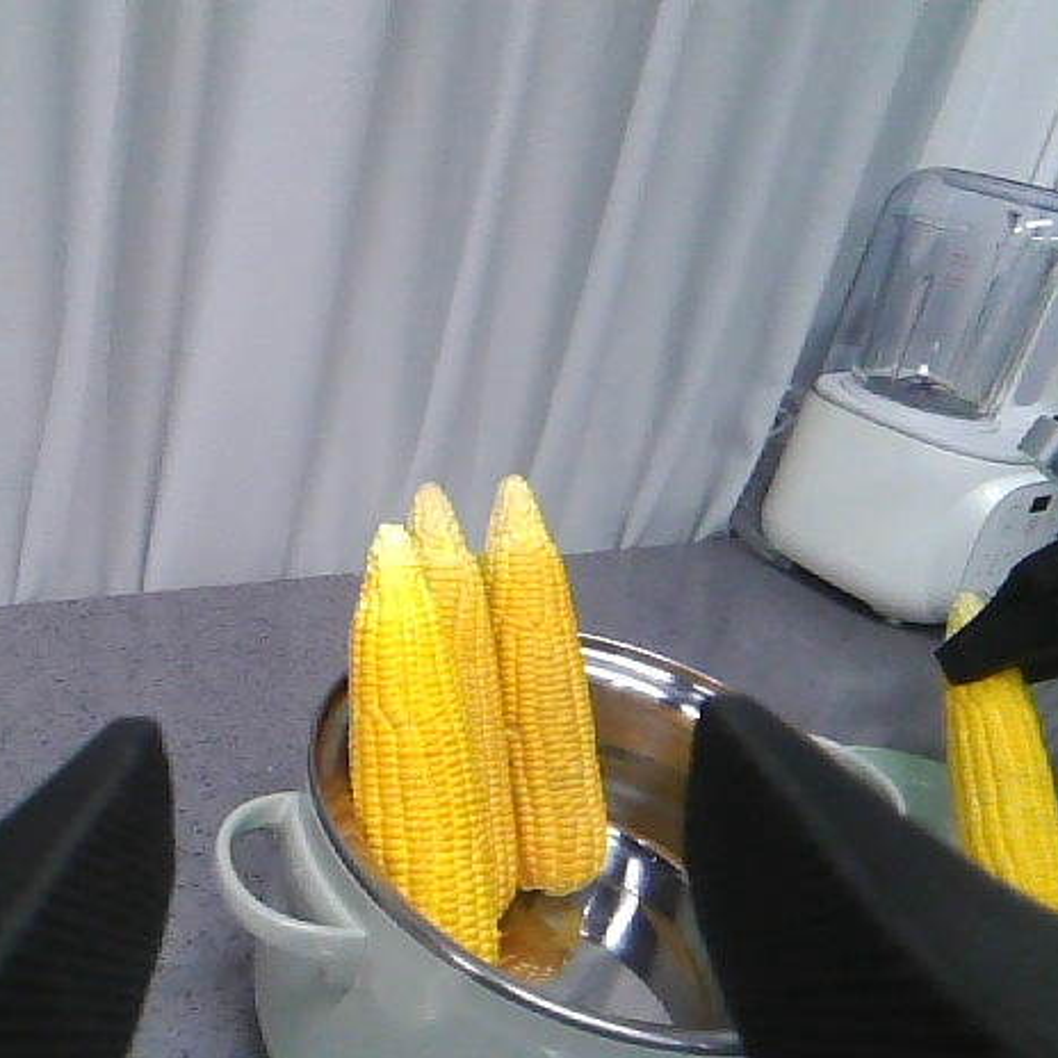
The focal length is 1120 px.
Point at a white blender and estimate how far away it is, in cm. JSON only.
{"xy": [945, 436], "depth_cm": 90.1}
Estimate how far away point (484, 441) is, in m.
0.89
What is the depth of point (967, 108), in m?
1.00
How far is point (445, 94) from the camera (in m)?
0.72
